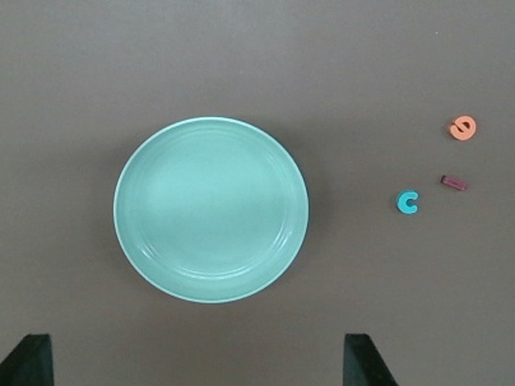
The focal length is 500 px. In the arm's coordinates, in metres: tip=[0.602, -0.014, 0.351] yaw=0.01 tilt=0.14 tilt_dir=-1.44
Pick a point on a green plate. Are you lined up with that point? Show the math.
Green plate: at (210, 203)
Spot straight below the gripper: (214, 140)
Gap right in the image ≈ -0.006 m
Gap up in the image ≈ -0.066 m
Image right, in the arm's axes = (cos(yaw), sin(yaw)) = (cos(0.01), sin(0.01)) = (1.000, 0.010)
Image up, in the arm's axes = (-sin(yaw), cos(yaw)) = (-0.010, 1.000)
Move = gap right × image right + gap up × image up = -0.006 × (1.000, 0.010) + (-0.066) × (-0.010, 1.000) = (-0.005, -0.066) m
Goal = tip + move = (0.602, -0.014) + (-0.005, -0.066) = (0.597, -0.080) m
Length of the move = √((-0.005)² + (-0.066)²) = 0.066 m
Lined up (within 0.02 m)? 0.066 ≥ 0.02, so no
